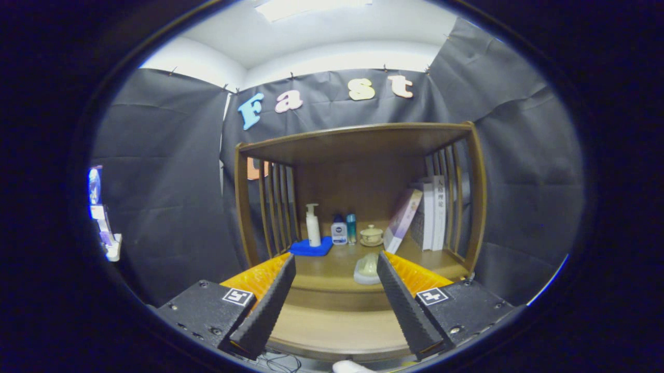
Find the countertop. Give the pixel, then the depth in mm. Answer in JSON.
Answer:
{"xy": [332, 269], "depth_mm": 426}

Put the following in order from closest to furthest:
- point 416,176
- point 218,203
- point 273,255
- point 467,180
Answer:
1. point 273,255
2. point 416,176
3. point 467,180
4. point 218,203

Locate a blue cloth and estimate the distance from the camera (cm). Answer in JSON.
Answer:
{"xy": [307, 250], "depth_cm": 54.6}

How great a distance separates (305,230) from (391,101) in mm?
1172

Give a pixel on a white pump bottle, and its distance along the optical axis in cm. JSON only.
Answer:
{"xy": [312, 225], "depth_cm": 61.4}

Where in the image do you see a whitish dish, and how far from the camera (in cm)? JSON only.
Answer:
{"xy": [367, 269], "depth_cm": 34.2}

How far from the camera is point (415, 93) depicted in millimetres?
1026

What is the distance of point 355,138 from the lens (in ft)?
1.202

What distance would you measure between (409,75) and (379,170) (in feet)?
4.098

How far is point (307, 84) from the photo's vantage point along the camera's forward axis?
1174mm

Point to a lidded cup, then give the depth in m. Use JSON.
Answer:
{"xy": [371, 234], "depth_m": 0.574}

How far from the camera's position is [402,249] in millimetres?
518

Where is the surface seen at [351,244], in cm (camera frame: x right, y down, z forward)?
(6.0, 25.4, 63.3)

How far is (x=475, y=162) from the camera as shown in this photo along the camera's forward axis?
0.259m

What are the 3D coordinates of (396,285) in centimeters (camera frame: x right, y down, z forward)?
(4.0, 7.4, 8.9)

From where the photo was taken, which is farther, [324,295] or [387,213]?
[387,213]

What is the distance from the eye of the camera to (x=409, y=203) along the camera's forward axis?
47.9cm

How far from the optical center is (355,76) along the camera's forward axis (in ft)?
3.694

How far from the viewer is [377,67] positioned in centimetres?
112.7

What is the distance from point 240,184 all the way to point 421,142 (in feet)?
1.624

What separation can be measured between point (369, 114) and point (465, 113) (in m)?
0.706

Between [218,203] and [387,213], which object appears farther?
[218,203]

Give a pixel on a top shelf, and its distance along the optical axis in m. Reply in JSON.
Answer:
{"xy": [358, 138], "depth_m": 0.364}
